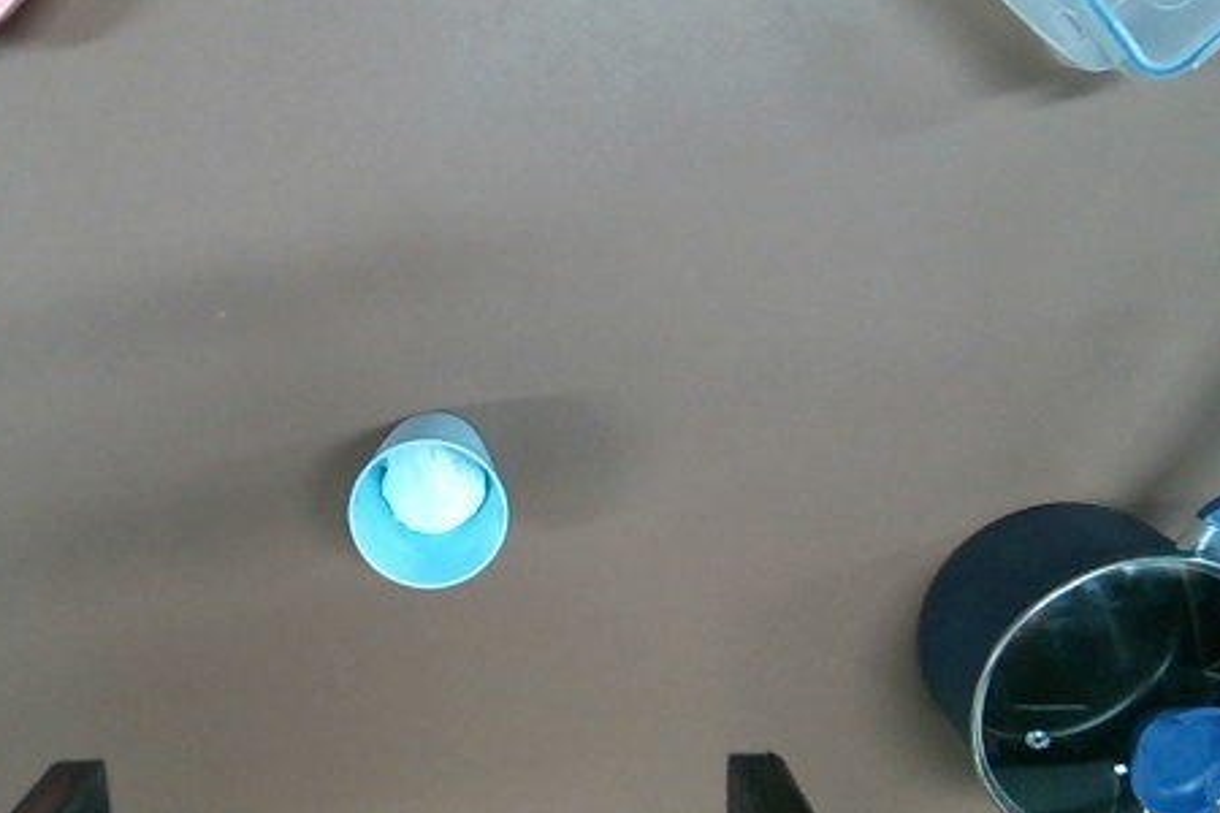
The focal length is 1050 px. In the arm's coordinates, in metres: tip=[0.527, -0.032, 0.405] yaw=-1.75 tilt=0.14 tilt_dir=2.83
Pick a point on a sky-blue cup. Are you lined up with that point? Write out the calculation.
Sky-blue cup: pixel (410, 559)
Where the gripper would land: (478, 305)
Offset right in the image: about -0.035 m
Offset up in the image: about -0.123 m
Image right, in the arm's axes = (cos(yaw), sin(yaw)) = (cos(-1.75), sin(-1.75)) = (-0.178, -0.984)
Image up, in the arm's axes = (-sin(yaw), cos(yaw)) = (0.984, -0.178)
Move = offset right * image right + offset up * image up = -0.035 * (-0.178, -0.984) + (-0.123) * (0.984, -0.178) = (-0.115, 0.056) m
Target = tip + move = (0.527, -0.032) + (-0.115, 0.056) = (0.412, 0.024) m
Length of the move = sqrt((-0.115)^2 + 0.056^2) = 0.128 m
Lined up (within 0.02 m)? 0.128 >= 0.02, so no
